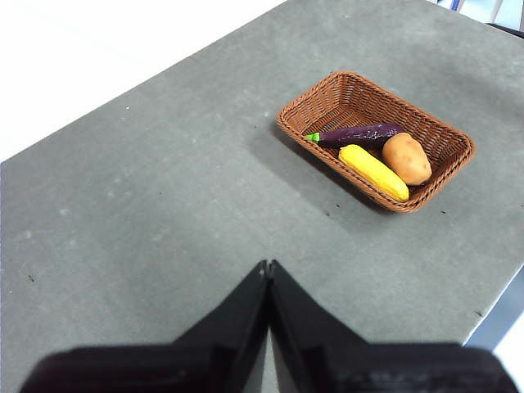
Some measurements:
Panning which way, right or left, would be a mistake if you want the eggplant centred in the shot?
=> left
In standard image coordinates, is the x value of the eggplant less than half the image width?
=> no
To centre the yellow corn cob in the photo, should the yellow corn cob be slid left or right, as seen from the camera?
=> left
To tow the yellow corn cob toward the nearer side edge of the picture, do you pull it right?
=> yes
